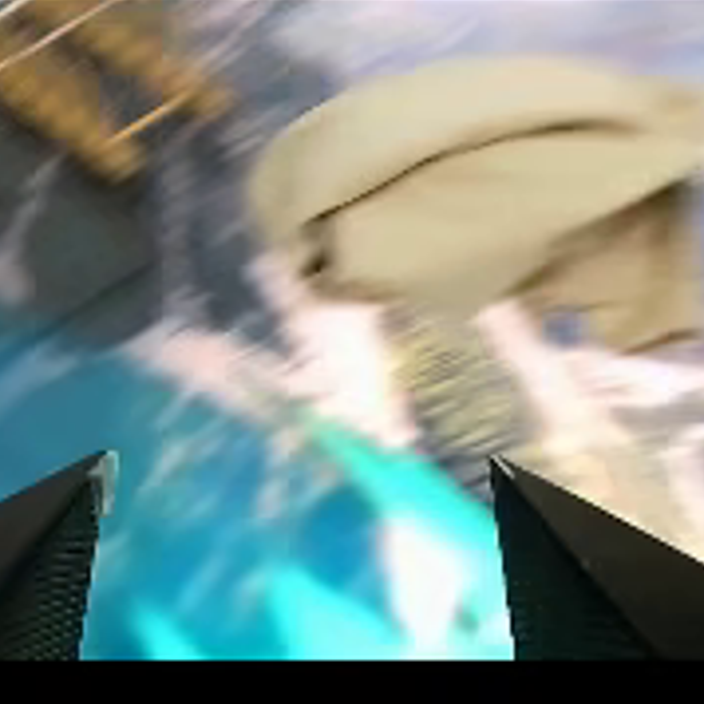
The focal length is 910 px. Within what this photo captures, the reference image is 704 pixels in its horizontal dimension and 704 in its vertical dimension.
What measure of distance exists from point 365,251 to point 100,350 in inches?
8.07

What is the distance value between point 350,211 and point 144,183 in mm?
242

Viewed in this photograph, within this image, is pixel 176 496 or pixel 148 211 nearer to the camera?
pixel 176 496

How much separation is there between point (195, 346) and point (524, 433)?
0.228 metres

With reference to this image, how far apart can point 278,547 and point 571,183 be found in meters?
0.274

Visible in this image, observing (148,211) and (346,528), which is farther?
(148,211)

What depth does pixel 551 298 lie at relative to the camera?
58.1 centimetres

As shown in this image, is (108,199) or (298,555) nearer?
(298,555)

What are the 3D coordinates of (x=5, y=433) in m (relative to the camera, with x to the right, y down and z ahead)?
(-0.228, 0.053, 0.583)

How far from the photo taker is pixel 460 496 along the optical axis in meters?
0.517

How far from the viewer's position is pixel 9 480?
0.558 meters

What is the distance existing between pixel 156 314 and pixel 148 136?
0.211m

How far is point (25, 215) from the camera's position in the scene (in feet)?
2.364

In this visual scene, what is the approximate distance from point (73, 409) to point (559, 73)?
37.7cm

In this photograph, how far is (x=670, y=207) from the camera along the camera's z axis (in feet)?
1.889

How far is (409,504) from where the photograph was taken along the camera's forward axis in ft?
1.697

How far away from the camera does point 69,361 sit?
620 mm

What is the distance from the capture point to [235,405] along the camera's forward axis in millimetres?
585

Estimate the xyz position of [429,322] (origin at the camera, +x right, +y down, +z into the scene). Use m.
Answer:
(0.050, -0.019, 0.602)

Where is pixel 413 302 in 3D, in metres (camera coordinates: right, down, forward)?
(0.039, -0.032, 0.584)

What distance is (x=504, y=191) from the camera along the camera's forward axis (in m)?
0.552
